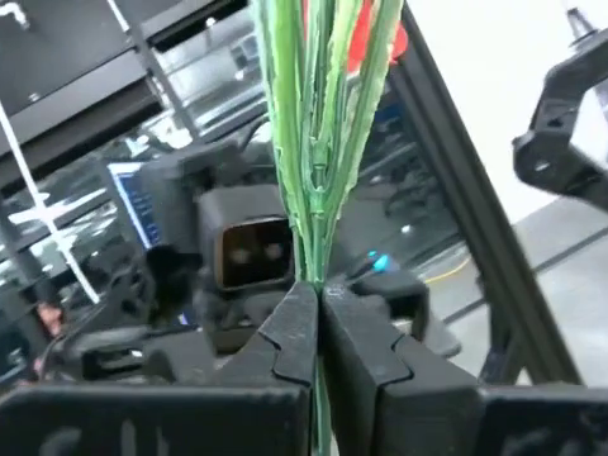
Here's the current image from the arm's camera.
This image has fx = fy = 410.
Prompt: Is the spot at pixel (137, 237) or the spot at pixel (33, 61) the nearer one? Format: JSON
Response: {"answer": "spot at pixel (137, 237)"}

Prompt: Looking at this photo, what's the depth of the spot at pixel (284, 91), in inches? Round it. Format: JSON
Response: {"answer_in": 4}

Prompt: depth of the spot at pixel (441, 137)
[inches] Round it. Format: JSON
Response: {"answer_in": 15}

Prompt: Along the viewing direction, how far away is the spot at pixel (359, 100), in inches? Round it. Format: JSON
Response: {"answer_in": 4}

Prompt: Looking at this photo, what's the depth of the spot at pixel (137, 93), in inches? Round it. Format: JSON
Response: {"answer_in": 92}

